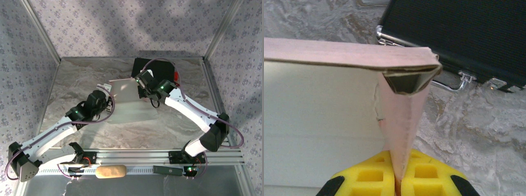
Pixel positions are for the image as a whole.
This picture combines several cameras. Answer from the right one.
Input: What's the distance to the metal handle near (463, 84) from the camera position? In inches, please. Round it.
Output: 12 inches
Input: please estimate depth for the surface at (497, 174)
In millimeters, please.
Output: 292 millimeters
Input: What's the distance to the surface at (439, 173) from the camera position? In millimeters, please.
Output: 65 millimeters
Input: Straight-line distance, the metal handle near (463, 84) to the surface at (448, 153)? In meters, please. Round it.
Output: 0.14 meters
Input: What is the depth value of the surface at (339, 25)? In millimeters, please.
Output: 373 millimeters
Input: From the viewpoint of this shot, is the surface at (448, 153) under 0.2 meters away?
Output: No
